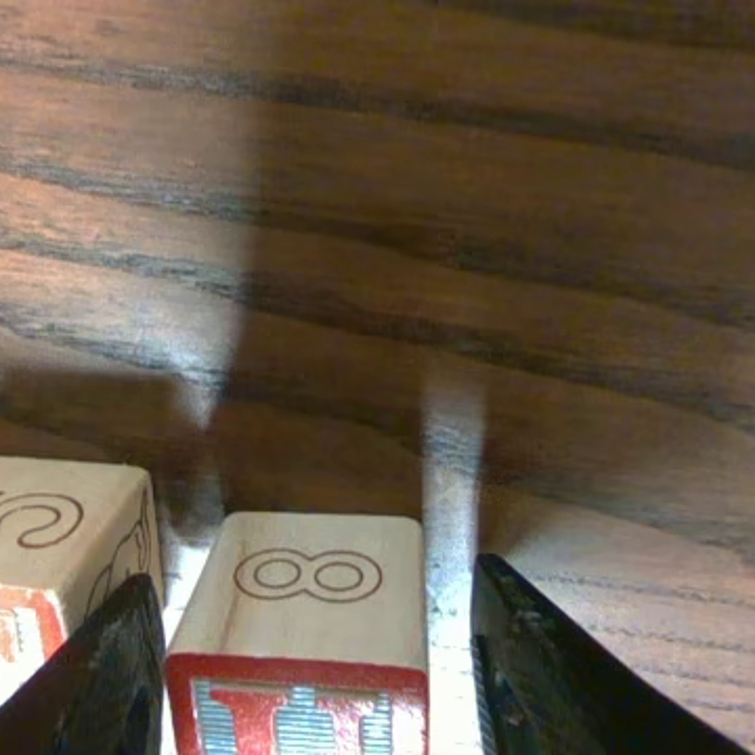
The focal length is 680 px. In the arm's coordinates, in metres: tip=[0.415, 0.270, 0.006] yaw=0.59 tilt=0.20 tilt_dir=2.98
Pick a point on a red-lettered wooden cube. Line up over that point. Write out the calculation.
Red-lettered wooden cube: pixel (296, 651)
Going straight down, the gripper lands at: (296, 623)
Offset right in the image: about 0.003 m
Offset up in the image: about 0.009 m (as if seen from straight overhead; perspective puts the point's pixel below the landing spot)
Image right, in the arm's axes = (cos(yaw), sin(yaw)) = (cos(0.59), sin(0.59)) = (0.831, 0.556)
Image up, in the arm's axes = (-sin(yaw), cos(yaw)) = (-0.556, 0.831)
Move = offset right * image right + offset up * image up = 0.003 * (0.831, 0.556) + 0.009 * (-0.556, 0.831) = (-0.003, 0.009) m
Goal = tip + move = (0.415, 0.270) + (-0.003, 0.009) = (0.412, 0.279) m
Length of the move = sqrt((-0.003)^2 + 0.009^2) = 0.009 m
Lined up already (within 0.02 m)? 0.009 < 0.02, so yes
